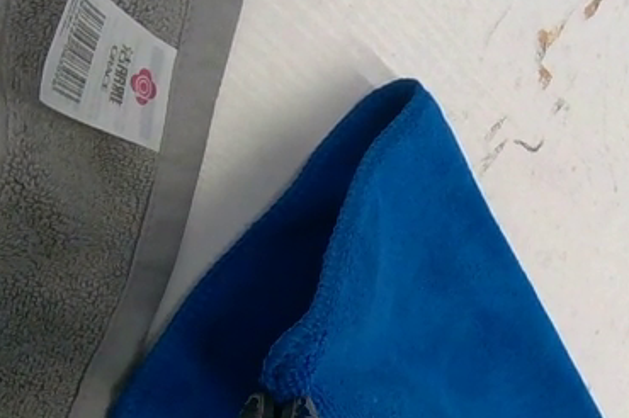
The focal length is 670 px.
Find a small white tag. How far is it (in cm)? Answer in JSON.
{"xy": [107, 73], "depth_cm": 16.5}
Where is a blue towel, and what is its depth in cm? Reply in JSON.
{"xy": [374, 299], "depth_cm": 22.0}
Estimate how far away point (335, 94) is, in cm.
21.8
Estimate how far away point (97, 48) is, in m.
0.16
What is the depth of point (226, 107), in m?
0.20
